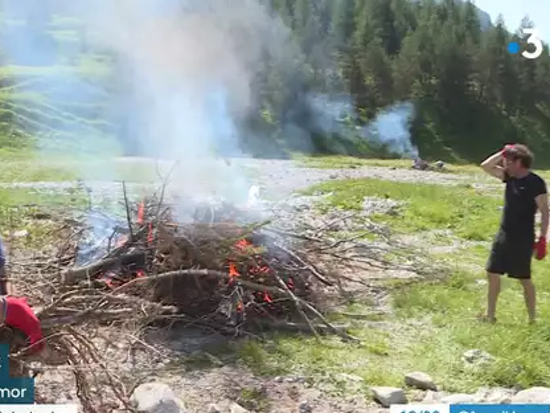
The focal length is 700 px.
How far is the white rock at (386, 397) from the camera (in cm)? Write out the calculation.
Edges: (371, 396), (406, 396)
Real size ~ 21.5 cm
Size in pixels = 406 - 371 = 35 px
Depth = focal length * real size / size in pixels = 700 * 21.5 / 35 = 430.0 cm
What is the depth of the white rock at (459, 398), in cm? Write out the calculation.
Edges: (440, 399), (476, 397)
Real size ~ 21.5 cm
Size in pixels = sqrt((476 - 440)**2 + (399 - 397)**2) = 36 px
Depth = focal length * real size / size in pixels = 700 * 21.5 / 36 = 418.1 cm
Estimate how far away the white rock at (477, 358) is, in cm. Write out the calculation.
Edges: (461, 357), (493, 358)
Real size ~ 22.6 cm
Size in pixels = sqrt((493 - 461)**2 + (358 - 357)**2) = 32 px
Depth = focal length * real size / size in pixels = 700 * 22.6 / 32 = 494.4 cm
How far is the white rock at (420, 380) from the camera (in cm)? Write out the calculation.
Edges: (403, 378), (436, 385)
Real size ~ 21.9 cm
Size in pixels = sqrt((436 - 403)**2 + (385 - 378)**2) = 34 px
Depth = focal length * real size / size in pixels = 700 * 21.9 / 34 = 450.9 cm
